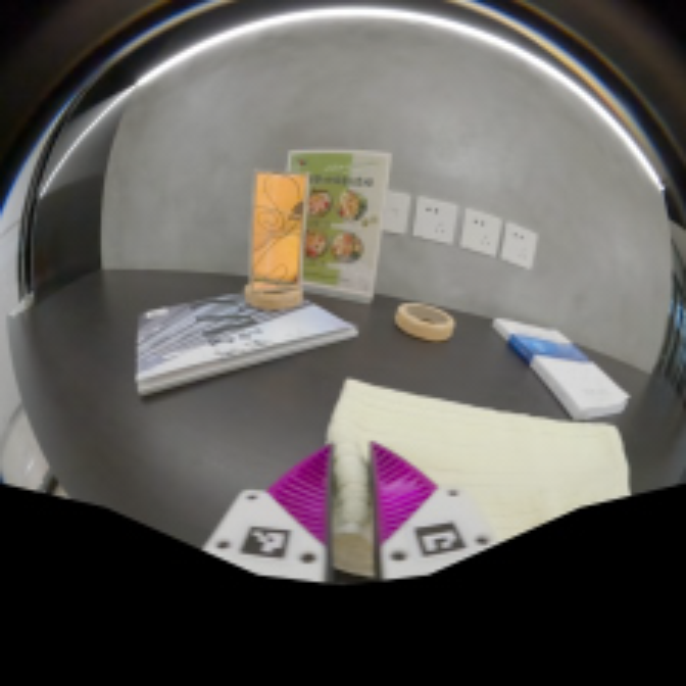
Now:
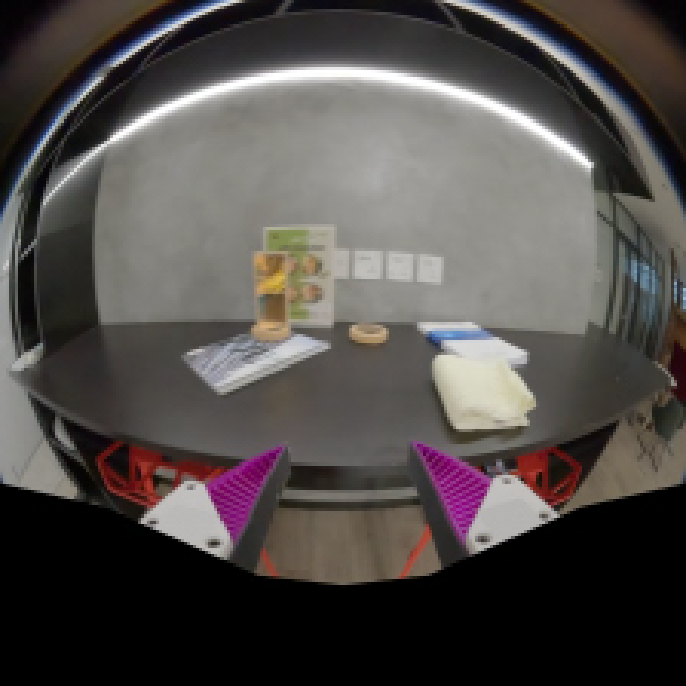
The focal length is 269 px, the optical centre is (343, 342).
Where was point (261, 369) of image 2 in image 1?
[228, 356]
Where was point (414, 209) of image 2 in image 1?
[505, 160]
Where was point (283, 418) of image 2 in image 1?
[206, 480]
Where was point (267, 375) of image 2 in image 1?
[236, 368]
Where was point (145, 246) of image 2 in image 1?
[152, 181]
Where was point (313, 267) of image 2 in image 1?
[354, 210]
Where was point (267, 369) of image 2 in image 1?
[238, 357]
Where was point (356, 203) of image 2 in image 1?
[425, 136]
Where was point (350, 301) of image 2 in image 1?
[402, 269]
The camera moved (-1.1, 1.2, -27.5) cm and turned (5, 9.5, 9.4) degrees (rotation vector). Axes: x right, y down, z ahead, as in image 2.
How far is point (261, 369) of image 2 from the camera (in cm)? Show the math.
Same point in image 1: (228, 356)
Lens distortion: too large to triangulate
Depth by eye ≈ 53.6 cm
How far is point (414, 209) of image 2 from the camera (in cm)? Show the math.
Same point in image 1: (505, 160)
Lens distortion: too large to triangulate
Depth by eye ≈ 75.6 cm
